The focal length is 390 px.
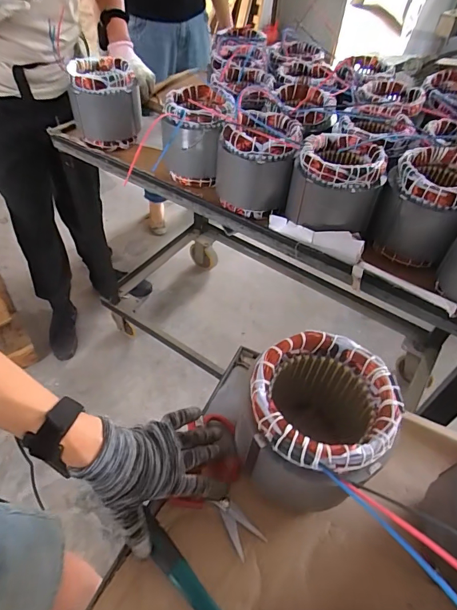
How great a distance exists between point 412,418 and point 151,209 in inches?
69.61

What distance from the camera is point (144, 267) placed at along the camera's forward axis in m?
1.578

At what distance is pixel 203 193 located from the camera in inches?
32.42

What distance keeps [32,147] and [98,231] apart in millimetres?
376

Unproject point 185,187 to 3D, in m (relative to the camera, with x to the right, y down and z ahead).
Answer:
(-0.095, -0.259, 0.854)

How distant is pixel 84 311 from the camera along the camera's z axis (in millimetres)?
1584

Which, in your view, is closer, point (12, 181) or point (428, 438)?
point (428, 438)

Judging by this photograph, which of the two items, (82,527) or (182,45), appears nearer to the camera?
(82,527)

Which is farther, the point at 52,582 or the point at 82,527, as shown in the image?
the point at 82,527

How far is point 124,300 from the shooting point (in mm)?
1447

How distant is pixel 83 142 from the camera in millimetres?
917

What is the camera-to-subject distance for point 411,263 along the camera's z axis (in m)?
0.684

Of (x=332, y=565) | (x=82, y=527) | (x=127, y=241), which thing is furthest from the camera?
(x=127, y=241)

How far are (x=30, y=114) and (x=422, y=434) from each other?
114.7 cm

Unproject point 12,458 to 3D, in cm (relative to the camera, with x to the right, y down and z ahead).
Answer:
(-69.4, 49.3, 124.2)

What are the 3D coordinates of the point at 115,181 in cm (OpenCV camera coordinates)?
(-62.0, -67.7, 212.8)

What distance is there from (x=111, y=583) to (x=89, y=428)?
15.9cm

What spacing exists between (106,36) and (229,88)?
458 mm

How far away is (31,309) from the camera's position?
5.342 ft

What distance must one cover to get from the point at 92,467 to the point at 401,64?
225.7cm

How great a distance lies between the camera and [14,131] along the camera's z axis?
1032 millimetres

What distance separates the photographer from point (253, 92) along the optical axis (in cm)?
84.0

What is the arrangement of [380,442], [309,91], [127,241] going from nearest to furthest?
[380,442] < [309,91] < [127,241]
